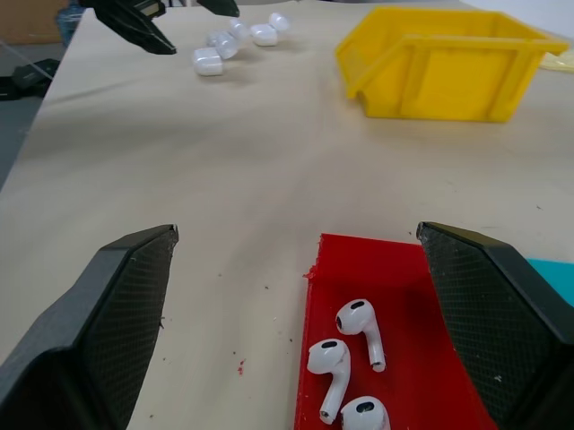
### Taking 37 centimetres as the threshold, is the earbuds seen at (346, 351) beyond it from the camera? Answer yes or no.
no

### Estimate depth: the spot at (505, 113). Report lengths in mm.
339 millimetres

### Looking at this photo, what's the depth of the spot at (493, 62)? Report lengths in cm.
31.0 centimetres

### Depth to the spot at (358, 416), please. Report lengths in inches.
5.4 inches

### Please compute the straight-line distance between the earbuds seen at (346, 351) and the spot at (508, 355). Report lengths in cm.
10.0 centimetres

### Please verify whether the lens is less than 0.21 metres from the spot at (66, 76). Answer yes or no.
no

